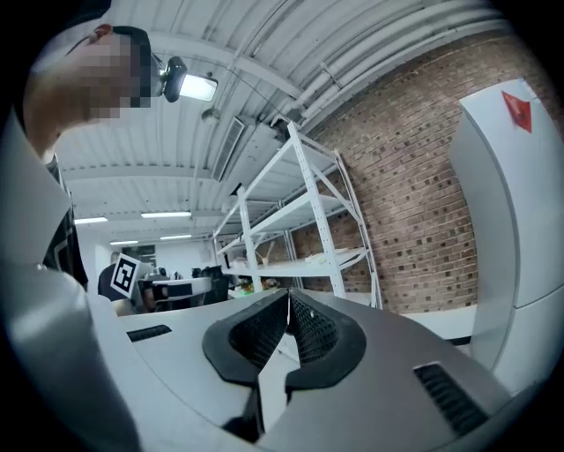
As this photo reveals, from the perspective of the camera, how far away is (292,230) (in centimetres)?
182.0

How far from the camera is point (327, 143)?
53.11 inches

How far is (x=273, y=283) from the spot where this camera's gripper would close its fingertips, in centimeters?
192.9

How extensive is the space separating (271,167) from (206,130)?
1.376m

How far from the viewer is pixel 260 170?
2.208 meters

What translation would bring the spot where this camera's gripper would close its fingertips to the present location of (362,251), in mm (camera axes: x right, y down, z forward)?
(634, 172, 901)

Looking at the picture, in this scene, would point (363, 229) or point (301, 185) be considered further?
point (301, 185)

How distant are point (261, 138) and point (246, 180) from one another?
1033 mm

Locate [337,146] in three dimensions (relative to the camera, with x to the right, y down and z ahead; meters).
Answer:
(0.546, -0.834, 1.260)

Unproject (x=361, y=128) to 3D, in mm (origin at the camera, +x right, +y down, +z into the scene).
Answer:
(732, -936, 1039)

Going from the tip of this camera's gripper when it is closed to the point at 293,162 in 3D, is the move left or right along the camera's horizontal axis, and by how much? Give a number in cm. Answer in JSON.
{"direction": "right", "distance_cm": 5.8}

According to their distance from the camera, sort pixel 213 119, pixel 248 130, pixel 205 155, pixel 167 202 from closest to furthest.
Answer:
1. pixel 213 119
2. pixel 248 130
3. pixel 205 155
4. pixel 167 202

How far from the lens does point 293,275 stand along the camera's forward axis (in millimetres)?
873

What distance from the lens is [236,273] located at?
5.844 ft

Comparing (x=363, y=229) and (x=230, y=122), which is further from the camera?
(x=230, y=122)

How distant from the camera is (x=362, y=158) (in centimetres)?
108.1

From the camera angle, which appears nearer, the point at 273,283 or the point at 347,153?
the point at 347,153

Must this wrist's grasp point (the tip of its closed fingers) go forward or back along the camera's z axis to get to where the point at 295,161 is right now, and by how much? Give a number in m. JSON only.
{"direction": "forward", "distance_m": 0.965}

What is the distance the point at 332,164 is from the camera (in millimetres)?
1235

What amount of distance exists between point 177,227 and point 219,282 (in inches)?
187.50

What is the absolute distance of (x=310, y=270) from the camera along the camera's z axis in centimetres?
75.6

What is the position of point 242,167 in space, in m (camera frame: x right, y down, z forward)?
(-0.715, -0.916, 2.001)

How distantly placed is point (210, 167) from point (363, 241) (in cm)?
270.5

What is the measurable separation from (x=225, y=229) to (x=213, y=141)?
161.3 centimetres

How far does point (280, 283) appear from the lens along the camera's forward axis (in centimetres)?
198.7

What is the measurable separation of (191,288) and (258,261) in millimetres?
2578

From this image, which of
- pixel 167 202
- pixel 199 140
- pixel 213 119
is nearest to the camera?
pixel 213 119
